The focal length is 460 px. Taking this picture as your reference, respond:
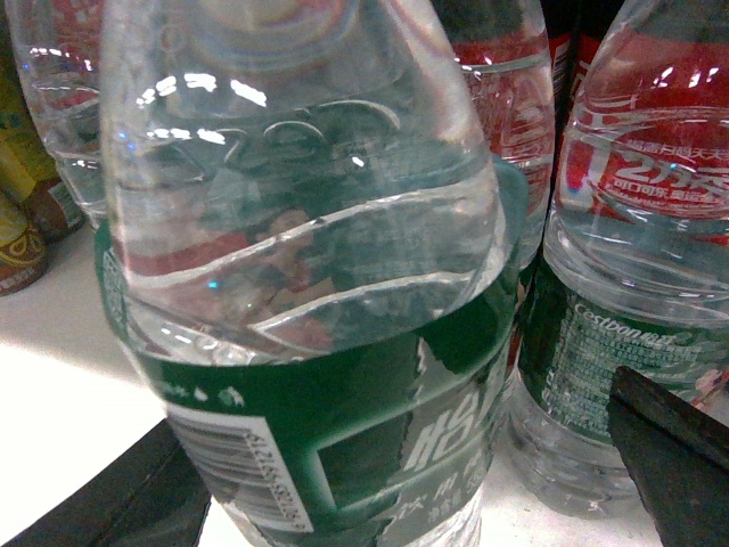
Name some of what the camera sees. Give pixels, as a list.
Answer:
- bottle [309,286]

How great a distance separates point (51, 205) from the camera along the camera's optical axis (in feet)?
1.203

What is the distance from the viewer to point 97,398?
0.850 ft

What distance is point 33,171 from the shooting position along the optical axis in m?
0.353

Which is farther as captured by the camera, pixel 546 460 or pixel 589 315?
pixel 546 460

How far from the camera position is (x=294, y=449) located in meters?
0.059

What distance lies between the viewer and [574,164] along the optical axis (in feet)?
0.384

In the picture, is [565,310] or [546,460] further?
[546,460]

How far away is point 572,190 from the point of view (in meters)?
0.118

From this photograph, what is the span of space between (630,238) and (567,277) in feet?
0.066

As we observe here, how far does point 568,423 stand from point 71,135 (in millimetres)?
202

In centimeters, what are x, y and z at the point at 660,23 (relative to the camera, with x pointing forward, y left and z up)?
(9.9, -6.3, 5.7)

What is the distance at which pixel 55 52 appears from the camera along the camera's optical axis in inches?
6.07

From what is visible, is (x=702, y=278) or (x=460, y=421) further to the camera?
(x=702, y=278)

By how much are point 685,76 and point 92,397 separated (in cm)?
30.1

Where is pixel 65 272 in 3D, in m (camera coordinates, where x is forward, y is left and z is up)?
(0.355, 0.242, 0.009)

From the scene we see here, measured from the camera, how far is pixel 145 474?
70 mm
